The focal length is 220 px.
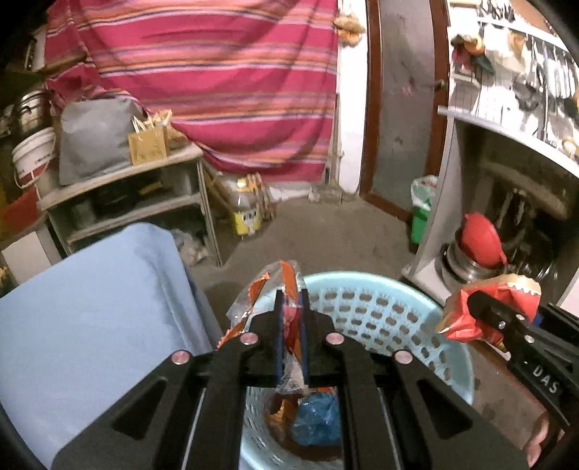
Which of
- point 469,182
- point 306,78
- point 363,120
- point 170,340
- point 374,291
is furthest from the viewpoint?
point 363,120

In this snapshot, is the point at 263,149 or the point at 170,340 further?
the point at 263,149

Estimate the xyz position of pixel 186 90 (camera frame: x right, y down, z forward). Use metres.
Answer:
(-0.545, -0.772, 0.886)

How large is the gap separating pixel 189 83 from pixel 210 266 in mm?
982

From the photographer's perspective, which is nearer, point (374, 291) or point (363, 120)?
point (374, 291)

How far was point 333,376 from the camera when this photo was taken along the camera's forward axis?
62 mm

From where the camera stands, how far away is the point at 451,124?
462 mm

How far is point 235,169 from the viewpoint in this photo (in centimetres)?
126.0

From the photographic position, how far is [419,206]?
0.820 meters

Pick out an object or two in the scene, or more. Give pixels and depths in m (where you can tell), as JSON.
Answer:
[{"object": "orange wrapper", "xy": [288, 275], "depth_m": 0.134}, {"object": "blue table", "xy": [91, 307]}, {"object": "basket", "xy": [380, 307], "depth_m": 0.271}]

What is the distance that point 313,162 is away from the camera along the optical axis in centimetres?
155.1

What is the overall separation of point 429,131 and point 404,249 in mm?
740

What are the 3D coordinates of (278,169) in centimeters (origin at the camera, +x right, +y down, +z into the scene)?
(-7.5, -45.3, 143.6)

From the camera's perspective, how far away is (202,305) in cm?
34.2

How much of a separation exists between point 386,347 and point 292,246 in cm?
94.9

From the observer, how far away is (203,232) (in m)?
1.115

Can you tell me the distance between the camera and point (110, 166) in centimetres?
66.0

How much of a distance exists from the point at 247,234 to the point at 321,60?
1248mm
